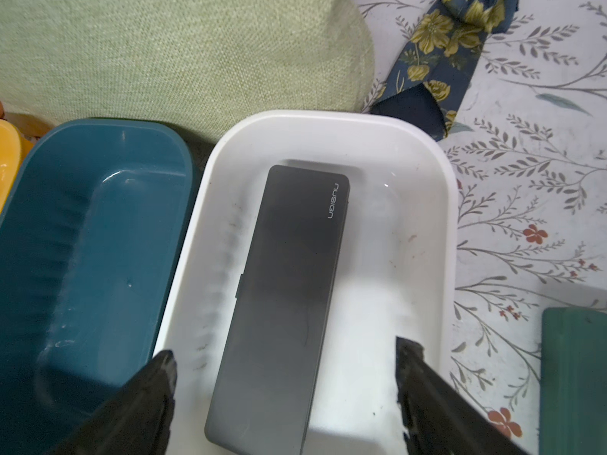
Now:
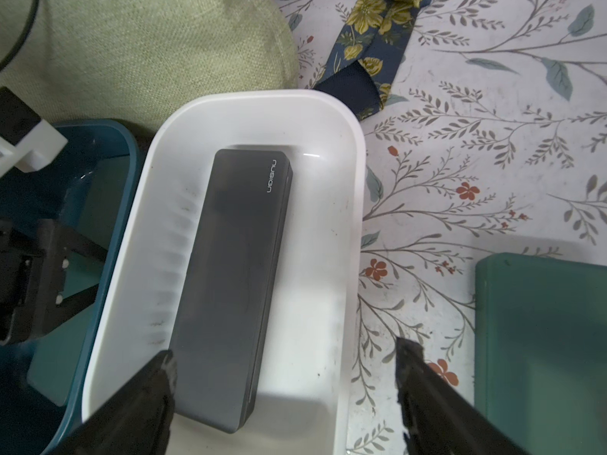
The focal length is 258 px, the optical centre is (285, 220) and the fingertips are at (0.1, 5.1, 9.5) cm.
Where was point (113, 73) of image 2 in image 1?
[180, 79]
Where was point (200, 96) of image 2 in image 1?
[266, 110]
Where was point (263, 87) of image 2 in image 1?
[336, 107]
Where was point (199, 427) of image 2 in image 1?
out of view
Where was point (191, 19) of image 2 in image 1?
[287, 34]
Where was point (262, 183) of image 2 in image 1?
[323, 207]
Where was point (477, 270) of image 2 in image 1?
[545, 319]
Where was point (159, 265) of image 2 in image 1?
[208, 286]
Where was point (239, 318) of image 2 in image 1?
[296, 352]
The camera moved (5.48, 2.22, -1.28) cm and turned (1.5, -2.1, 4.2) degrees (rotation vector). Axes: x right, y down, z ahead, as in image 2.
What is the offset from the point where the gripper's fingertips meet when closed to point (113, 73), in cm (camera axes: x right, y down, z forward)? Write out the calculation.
In image 1: (180, 79)
Lens distortion: small
Corrected for the turn = (180, 79) rotated by (-1.5, 2.1, -4.2) degrees = (183, 97)
Disparity in x = 183 - 113 = 70 px
Pixels from centre = 183 - 285 = -102 px
Depth = (focal length × move right - pixels from centre × move ahead) / disparity = (258 × 5.48 - (-102) × (-1.28)) / 70 = (1413.84 - 130.56) / 70 = 1283.28 / 70 = 18.3 cm
Right of the camera ≈ -12.2 cm
Down from the camera ≈ -9.8 cm
From the fingertips = (right, down, depth) - fingertips = (-12.2, -9.8, 18.3) - (0.1, 5.1, 9.5) = (-12.3, -14.9, 8.8) cm
Between the fingers? no
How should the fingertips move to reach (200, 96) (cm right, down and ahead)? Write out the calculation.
In image 1: (266, 110)
Lens distortion: small
Corrected for the turn = (266, 110) rotated by (-1.5, 2.1, -4.2) degrees = (268, 119)
Disparity in x = 268 - 200 = 68 px
Pixels from centre = 268 - 285 = -17 px
Depth = (focal length × move right - pixels from centre × move ahead) / disparity = (258 × 5.48 - (-17) × (-1.28)) / 68 = (1413.84 - 21.76) / 68 = 1392.08 / 68 = 20.5 cm
Right of the camera ≈ -6.7 cm
Down from the camera ≈ -9.1 cm
From the fingertips = (right, down, depth) - fingertips = (-6.7, -9.1, 20.5) - (0.1, 5.1, 9.5) = (-6.8, -14.2, 11.0) cm
Between the fingers? no
